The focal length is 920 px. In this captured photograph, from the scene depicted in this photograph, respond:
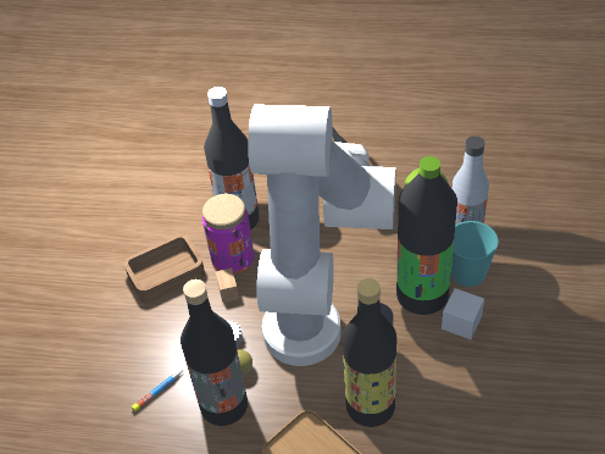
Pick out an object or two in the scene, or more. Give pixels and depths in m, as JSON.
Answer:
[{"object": "bottle", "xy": [229, 156], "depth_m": 1.530}, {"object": "block", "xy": [462, 314], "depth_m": 1.461}, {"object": "pen", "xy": [155, 391], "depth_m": 1.452}]

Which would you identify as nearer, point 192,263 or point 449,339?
point 449,339

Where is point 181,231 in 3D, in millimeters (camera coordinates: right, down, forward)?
(-222, 8, 1685)

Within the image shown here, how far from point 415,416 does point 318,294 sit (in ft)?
0.80

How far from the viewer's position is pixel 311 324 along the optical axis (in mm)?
1441

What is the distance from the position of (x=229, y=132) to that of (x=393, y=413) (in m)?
0.52

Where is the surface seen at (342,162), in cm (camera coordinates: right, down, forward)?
(5.7, -9.2, 132.5)

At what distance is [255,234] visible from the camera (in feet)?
5.47

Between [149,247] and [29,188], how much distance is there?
0.33 metres

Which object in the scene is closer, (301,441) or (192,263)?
(301,441)

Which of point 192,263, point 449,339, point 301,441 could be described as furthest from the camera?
point 192,263

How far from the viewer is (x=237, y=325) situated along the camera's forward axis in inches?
59.47

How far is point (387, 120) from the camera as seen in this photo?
6.051 feet

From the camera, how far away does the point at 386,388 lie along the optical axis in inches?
52.22

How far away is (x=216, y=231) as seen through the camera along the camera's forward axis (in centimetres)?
152.4

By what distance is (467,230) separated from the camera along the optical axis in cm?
154.8

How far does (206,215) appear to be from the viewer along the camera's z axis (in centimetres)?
152.4

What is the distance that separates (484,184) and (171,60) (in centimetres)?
82.9
